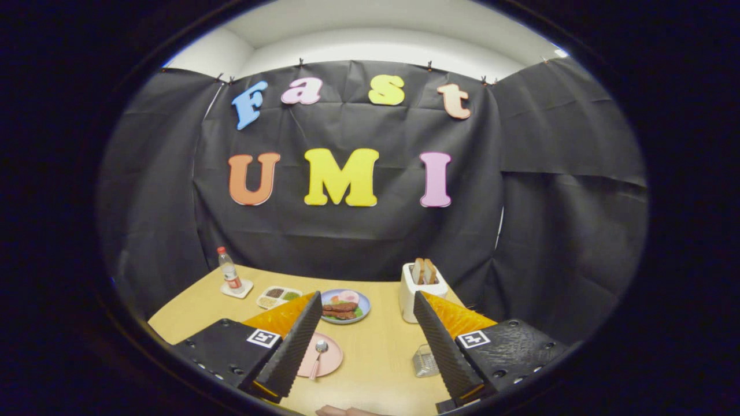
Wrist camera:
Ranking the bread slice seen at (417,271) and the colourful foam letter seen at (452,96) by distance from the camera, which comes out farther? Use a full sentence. Depth comparison of the bread slice seen at (417,271) and the colourful foam letter seen at (452,96): the farther is the colourful foam letter.
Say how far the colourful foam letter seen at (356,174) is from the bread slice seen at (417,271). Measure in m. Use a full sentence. Measured point to point, the colourful foam letter seen at (356,174) and the bread slice seen at (417,271) are 0.559m apart.
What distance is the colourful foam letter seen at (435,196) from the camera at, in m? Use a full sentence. From the lens, the colourful foam letter seen at (435,196) is about 0.880m away.
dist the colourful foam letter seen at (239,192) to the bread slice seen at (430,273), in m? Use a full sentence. The colourful foam letter seen at (239,192) and the bread slice seen at (430,273) sit about 0.998m from each other.
